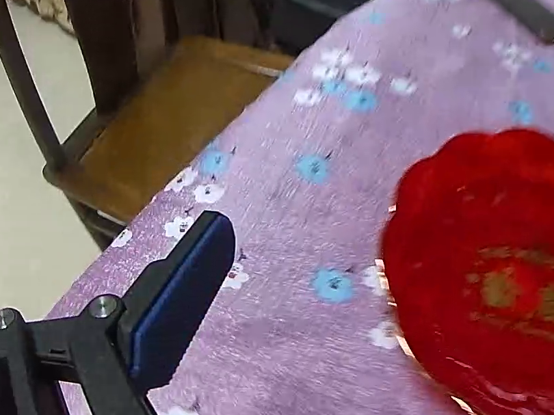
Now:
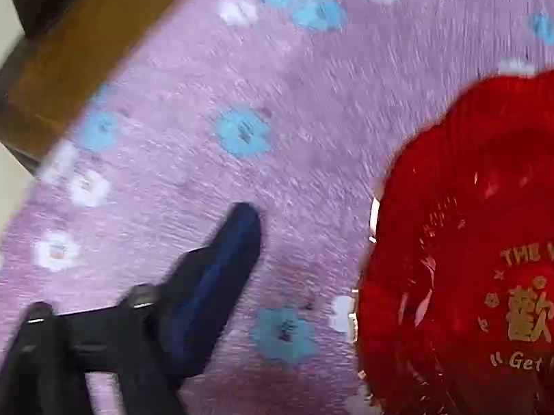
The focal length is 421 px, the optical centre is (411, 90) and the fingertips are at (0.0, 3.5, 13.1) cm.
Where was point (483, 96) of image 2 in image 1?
[457, 145]
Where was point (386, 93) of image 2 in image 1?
[404, 149]
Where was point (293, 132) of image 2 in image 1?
[345, 169]
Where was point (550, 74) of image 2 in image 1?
[508, 134]
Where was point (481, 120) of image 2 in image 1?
[457, 161]
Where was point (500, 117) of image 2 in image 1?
[471, 159]
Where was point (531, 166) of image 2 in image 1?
[502, 196]
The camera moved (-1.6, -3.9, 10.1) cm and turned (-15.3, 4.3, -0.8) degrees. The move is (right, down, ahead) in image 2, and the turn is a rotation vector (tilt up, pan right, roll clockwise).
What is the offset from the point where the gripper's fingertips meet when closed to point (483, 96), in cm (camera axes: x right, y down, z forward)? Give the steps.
Same point in image 1: (457, 145)
Lens distortion: small
Corrected for the turn = (457, 145) rotated by (15.3, -4.3, 0.8) degrees = (425, 32)
Disparity in y = 32 - 96 = -64 px
Pixels from centre = 32 - 90 = -58 px
Depth = (focal length · move down - pixels from centre · move ahead) / disparity = (421 · (-3.9) - (-58) · 10.1) / (-64) = (-1641.9 - (-585.8)) / (-64) = -1056.1 / (-64) = 16.5 cm
Right of the camera = (x - centre x) · depth / focal length = (483 - 411) · 16.5 / 421 = 2.8 cm
Down from the camera = (y - centre y) · depth / focal length = (96 - 90) · 16.5 / 421 = 0.2 cm
Offset = (right, down, depth) - fingertips = (2.8, 0.2, 16.5) - (0.0, 3.5, 13.1) = (2.8, -3.3, 3.4) cm
Between the fingers? no
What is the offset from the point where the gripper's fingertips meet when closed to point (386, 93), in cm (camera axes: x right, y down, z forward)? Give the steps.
Same point in image 1: (404, 149)
Lens distortion: small
Corrected for the turn = (404, 149) rotated by (15.3, -4.3, 0.8) degrees = (372, 36)
Disparity in y = 36 - 93 = -57 px
Pixels from centre = 36 - 90 = -54 px
Depth = (focal length · move down - pixels from centre · move ahead) / disparity = (421 · (-3.9) - (-54) · 10.1) / (-57) = (-1641.9 - (-545.4)) / (-57) = -1096.5 / (-57) = 19.2 cm
Right of the camera = (x - centre x) · depth / focal length = (386 - 411) · 19.2 / 421 = -1.1 cm
Down from the camera = (y - centre y) · depth / focal length = (93 - 90) · 19.2 / 421 = 0.1 cm
Offset = (right, down, depth) - fingertips = (-1.1, 0.1, 19.2) - (0.0, 3.5, 13.1) = (-1.1, -3.4, 6.1) cm
Between the fingers? no
